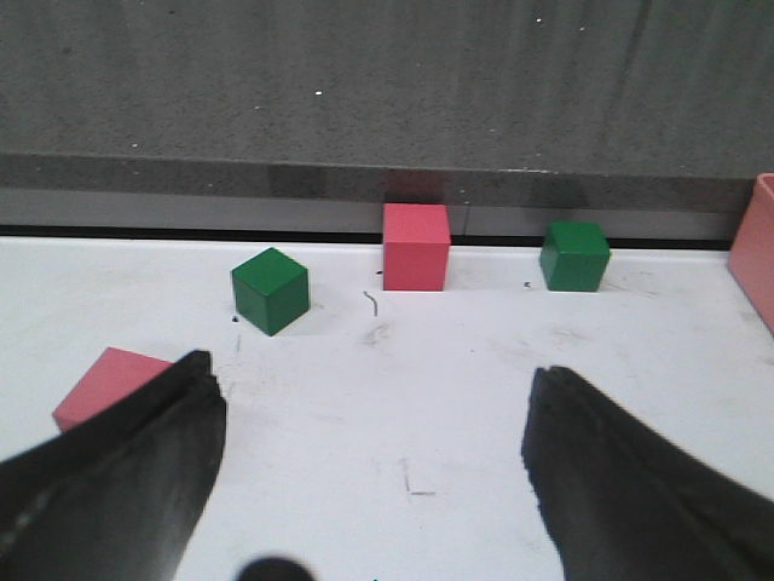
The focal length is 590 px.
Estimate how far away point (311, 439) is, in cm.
43.2
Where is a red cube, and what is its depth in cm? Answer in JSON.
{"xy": [417, 246], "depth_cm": 52.8}
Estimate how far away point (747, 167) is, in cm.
58.3
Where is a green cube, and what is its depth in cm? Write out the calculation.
Location: (270, 291)
Edges: (238, 312), (305, 266)
Apparent size = sqrt((305 - 238)^2 + (312 - 266)^2) = 81 px
Real size: about 7.3 cm
Distance from the camera = focal length * real size / apparent size = 590 * 7.3 / 81 = 53.2 cm
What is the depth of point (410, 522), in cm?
38.8
